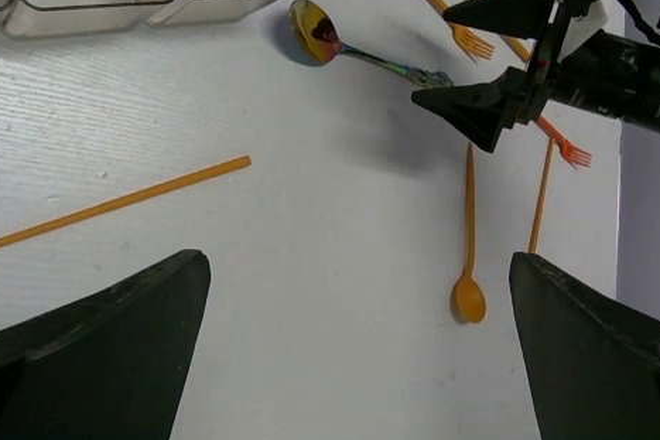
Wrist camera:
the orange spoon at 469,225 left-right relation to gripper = Right
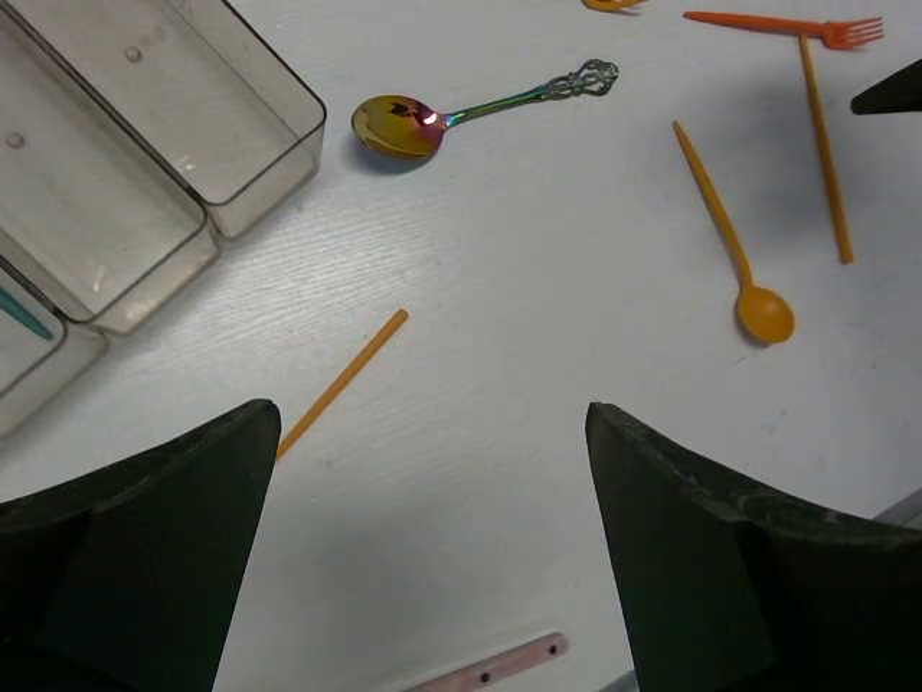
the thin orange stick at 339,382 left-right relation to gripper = Left
